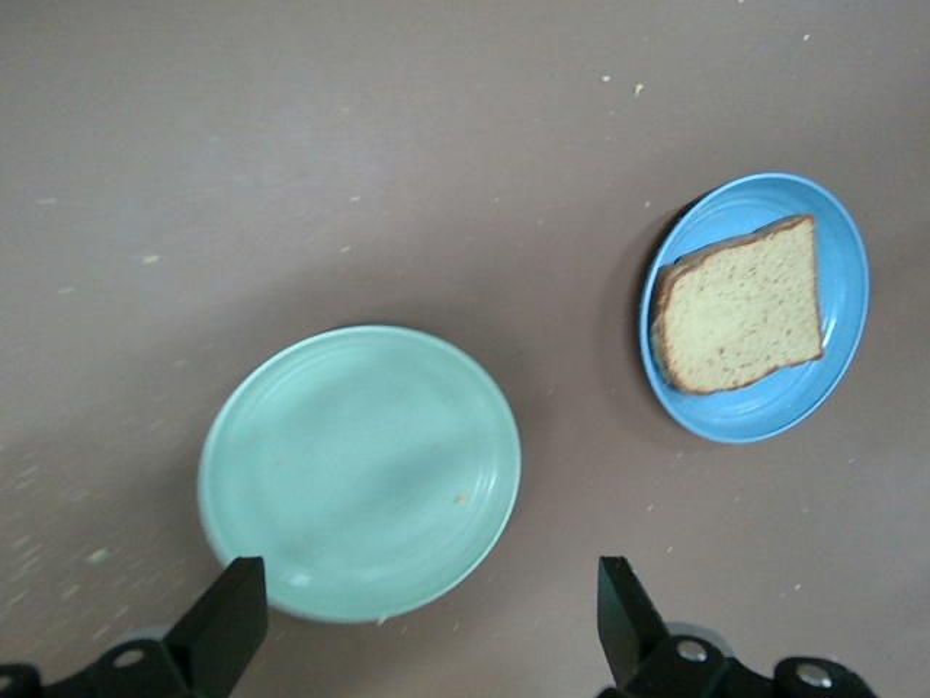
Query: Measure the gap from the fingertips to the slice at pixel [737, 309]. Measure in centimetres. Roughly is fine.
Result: That's about 33 centimetres.
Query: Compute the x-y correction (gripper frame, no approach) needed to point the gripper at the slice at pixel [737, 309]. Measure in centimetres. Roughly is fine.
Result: You'd move 20 centimetres right and 7 centimetres up.
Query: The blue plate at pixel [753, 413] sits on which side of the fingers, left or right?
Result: Hmm, right.
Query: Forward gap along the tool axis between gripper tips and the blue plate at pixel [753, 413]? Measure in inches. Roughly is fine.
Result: 11 inches forward.
